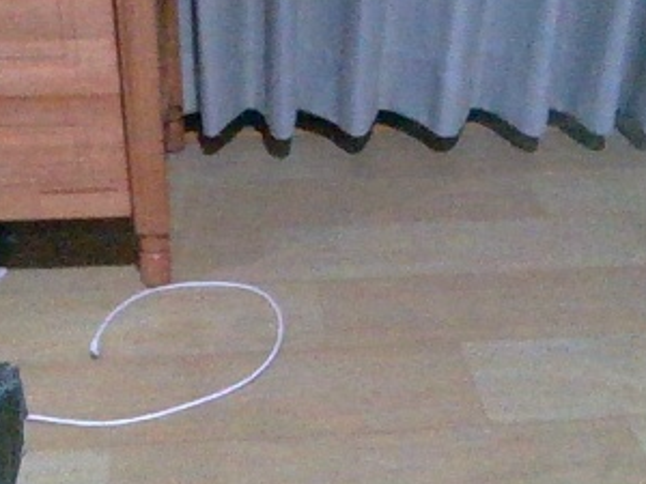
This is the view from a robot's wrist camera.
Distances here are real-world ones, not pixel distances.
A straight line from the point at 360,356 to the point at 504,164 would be 51.3 cm long.
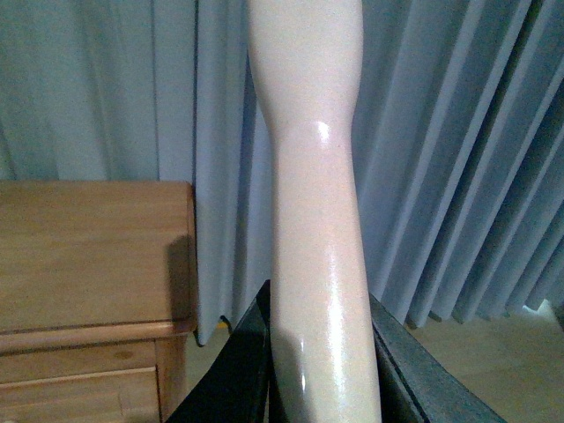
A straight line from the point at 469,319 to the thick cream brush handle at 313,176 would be 143.3 cm long.
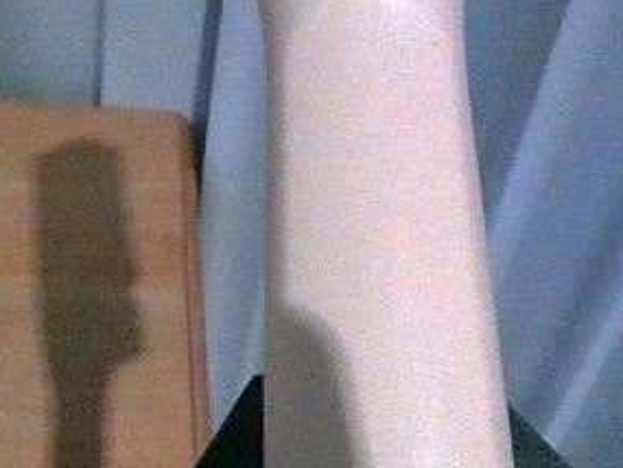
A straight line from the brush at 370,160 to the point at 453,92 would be 1.4 cm long.
